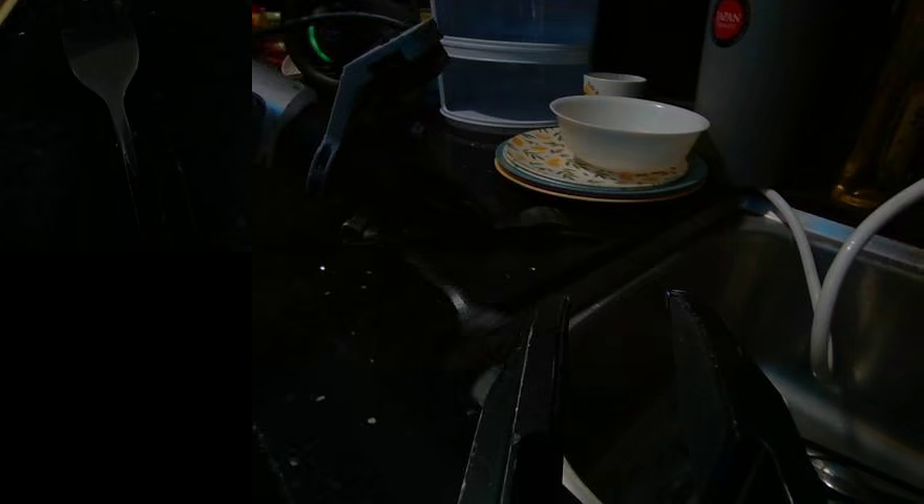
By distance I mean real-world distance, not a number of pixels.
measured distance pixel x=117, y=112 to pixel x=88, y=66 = 0.02 m
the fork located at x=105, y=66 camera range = 0.12 m
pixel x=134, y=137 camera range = 0.10 m
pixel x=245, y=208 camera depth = 0.11 m
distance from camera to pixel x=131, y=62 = 0.12 m
